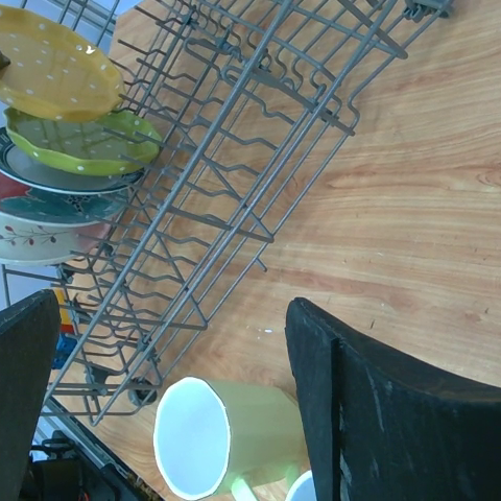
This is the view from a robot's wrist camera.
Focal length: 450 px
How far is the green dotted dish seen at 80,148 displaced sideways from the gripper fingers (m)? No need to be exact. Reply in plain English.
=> Roughly 0.12 m left for the green dotted dish.
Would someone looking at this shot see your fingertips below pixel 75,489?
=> No.
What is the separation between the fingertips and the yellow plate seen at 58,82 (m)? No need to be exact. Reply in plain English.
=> 0.41 m in a straight line.
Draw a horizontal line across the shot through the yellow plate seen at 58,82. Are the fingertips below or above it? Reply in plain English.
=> The fingertips appear below the yellow plate seen at 58,82 in the shot.
